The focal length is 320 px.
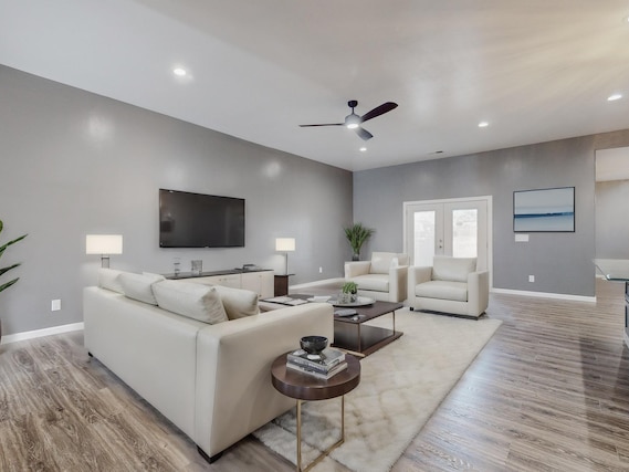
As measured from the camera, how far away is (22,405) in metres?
2.23

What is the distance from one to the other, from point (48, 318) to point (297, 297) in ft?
9.35

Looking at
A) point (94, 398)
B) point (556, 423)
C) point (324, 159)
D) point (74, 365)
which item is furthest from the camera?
point (324, 159)

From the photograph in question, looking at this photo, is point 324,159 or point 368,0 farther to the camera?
point 324,159

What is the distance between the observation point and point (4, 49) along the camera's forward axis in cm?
315

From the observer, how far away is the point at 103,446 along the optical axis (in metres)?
1.77

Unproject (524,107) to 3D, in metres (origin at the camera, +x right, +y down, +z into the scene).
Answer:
(2.84, -1.73, 4.18)

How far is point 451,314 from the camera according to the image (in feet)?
14.5

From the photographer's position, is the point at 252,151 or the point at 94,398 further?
the point at 252,151

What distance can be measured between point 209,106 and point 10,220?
255 centimetres

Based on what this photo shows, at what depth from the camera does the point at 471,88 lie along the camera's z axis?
366 centimetres

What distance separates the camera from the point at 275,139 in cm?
580

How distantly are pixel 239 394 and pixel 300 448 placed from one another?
0.40 meters

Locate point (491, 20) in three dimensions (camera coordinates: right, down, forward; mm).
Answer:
(1414, -1719, 2480)

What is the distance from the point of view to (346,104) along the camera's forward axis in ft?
13.6

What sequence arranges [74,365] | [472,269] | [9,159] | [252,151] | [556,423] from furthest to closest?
[252,151], [472,269], [9,159], [74,365], [556,423]

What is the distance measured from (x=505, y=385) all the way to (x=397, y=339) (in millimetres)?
1189

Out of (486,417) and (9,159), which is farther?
(9,159)

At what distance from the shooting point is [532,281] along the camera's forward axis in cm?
585

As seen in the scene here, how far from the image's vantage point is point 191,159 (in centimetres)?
508

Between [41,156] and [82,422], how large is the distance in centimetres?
313

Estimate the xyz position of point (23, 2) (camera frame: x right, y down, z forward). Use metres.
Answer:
(-2.18, -1.75, 2.48)

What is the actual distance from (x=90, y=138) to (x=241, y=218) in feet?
7.92
